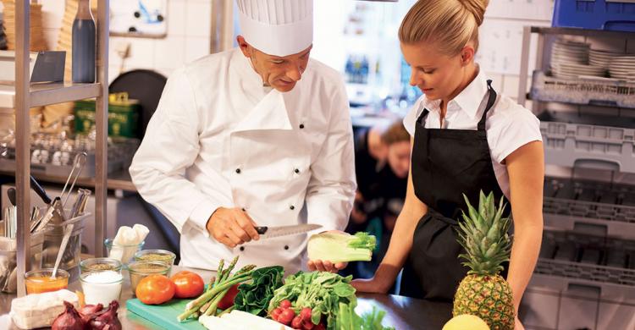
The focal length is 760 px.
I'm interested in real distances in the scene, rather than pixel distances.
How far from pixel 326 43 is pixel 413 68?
2734mm

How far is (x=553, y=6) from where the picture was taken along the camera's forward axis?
4.31 meters

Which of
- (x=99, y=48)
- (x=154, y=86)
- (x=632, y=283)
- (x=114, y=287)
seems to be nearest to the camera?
(x=114, y=287)

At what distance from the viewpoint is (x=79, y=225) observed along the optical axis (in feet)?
7.36

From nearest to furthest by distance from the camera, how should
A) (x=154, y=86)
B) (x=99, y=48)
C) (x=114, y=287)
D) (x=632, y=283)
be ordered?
(x=114, y=287) < (x=99, y=48) < (x=632, y=283) < (x=154, y=86)

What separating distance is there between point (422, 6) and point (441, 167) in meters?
0.48

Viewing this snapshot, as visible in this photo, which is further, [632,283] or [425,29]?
[632,283]

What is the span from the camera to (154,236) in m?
4.43

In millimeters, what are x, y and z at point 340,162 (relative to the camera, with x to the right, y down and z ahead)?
(82, -7, 2670)

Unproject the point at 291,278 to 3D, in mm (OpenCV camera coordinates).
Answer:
(-68, 300, 2008)

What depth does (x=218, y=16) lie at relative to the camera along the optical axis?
4.62 m

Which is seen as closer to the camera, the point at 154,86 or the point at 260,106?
the point at 260,106

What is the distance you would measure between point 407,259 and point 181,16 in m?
2.82

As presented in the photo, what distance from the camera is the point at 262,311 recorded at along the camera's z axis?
198 cm

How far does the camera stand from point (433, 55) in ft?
6.97

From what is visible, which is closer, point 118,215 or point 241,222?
point 241,222

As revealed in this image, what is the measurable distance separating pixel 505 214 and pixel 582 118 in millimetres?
1952

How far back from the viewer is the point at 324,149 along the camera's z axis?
8.82 ft

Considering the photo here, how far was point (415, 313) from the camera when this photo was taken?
2111 millimetres

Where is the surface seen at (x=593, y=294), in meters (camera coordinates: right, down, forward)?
(1.49, 0.70, 4.11)

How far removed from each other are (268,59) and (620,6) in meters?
2.08

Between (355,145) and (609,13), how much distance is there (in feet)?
5.01

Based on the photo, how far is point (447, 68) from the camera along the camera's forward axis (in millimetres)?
2158
